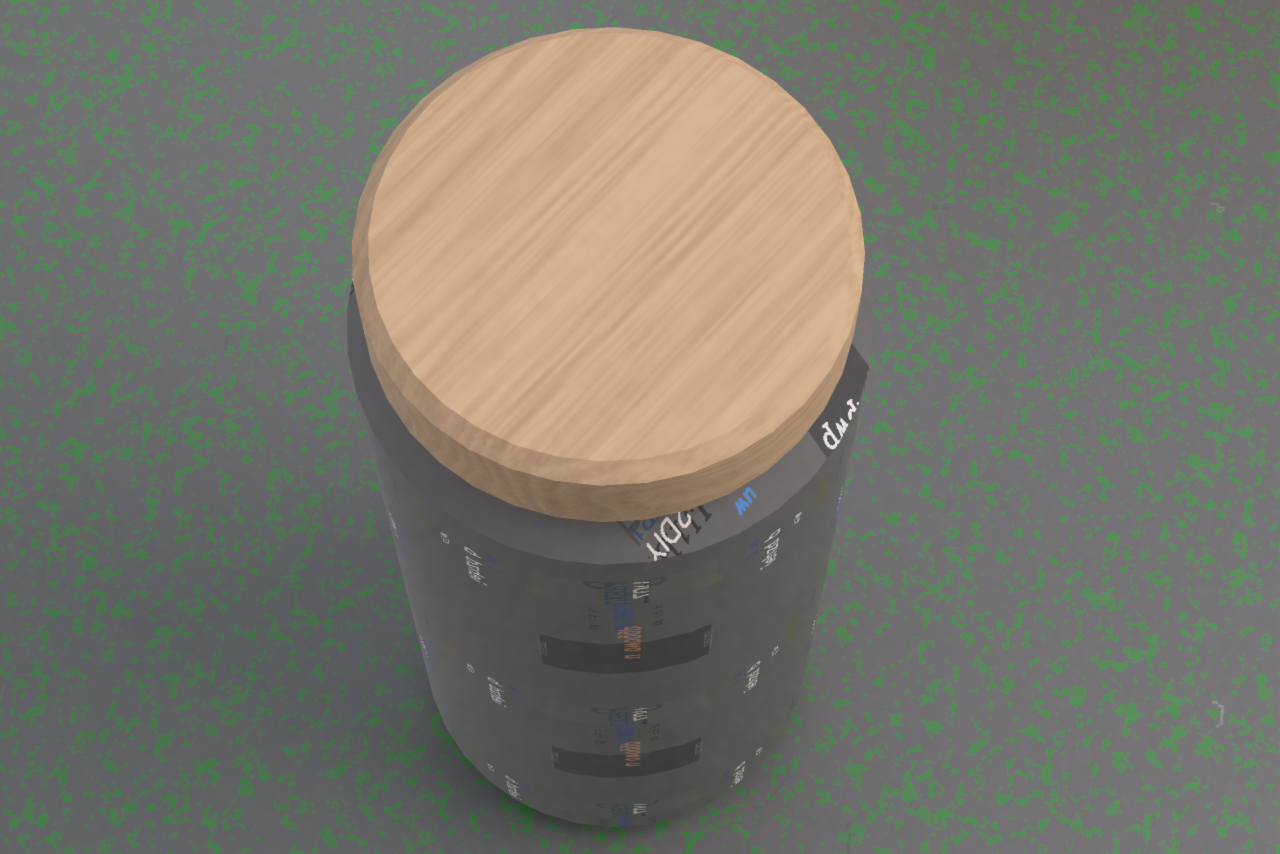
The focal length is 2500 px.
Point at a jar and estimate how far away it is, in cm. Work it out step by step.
Location: (611, 408)
Edge pixels: (360, 408), (852, 444)
Size in the image = sqrt((852 - 360)^2 + (444 - 408)^2) = 493 px
Real size ≈ 5.8 cm
Depth = focal length * real size / size in the image = 2500 * 5.8 / 493 = 29.4 cm
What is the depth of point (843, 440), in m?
0.294
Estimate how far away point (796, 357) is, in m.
0.272
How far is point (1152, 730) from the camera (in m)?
0.409
